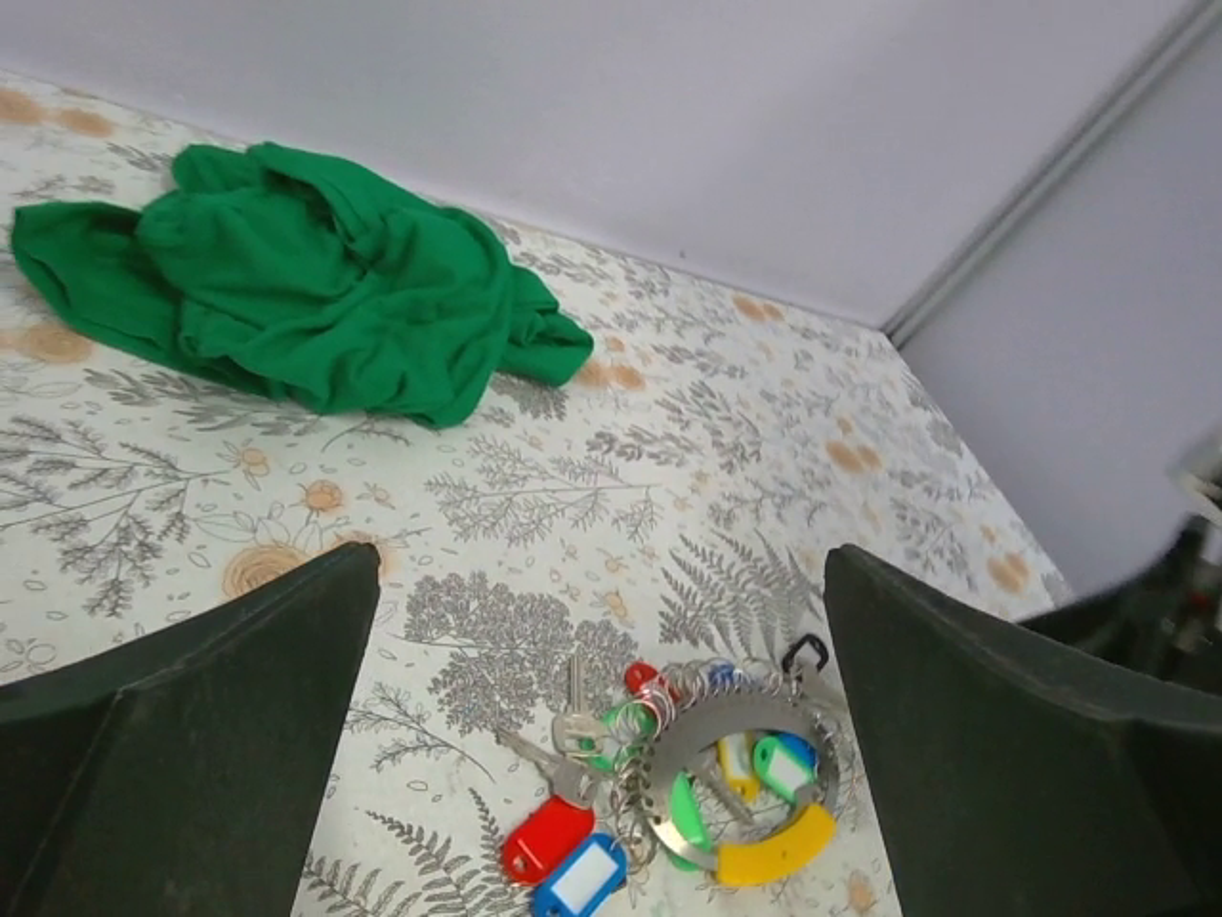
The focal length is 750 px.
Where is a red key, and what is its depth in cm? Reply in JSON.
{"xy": [554, 831], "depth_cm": 31.0}
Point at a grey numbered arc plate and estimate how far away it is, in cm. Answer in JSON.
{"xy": [736, 711], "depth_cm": 40.6}
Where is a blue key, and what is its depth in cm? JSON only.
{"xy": [592, 874], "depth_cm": 30.5}
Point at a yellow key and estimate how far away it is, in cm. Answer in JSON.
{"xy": [745, 864], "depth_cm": 34.1}
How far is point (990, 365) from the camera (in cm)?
86.8
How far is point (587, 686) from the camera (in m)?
0.370
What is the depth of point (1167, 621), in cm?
28.7
